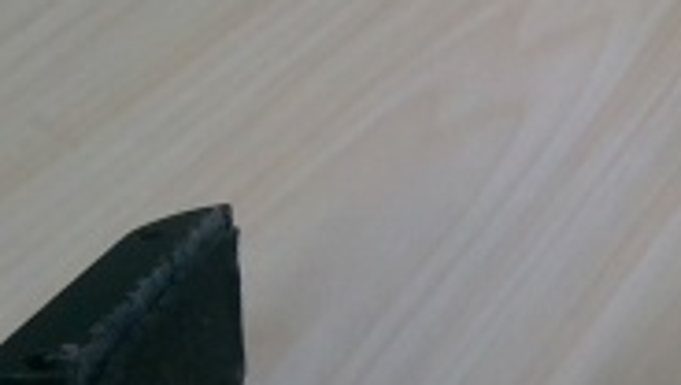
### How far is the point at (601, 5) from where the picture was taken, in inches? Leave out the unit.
8.6

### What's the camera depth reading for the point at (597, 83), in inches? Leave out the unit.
8.0

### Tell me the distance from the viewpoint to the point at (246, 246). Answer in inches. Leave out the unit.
7.6

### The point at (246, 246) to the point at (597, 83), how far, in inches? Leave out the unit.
3.9

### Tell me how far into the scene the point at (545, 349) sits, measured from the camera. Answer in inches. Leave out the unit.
6.5

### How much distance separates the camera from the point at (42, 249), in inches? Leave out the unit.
7.9

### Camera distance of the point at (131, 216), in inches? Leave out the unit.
8.0

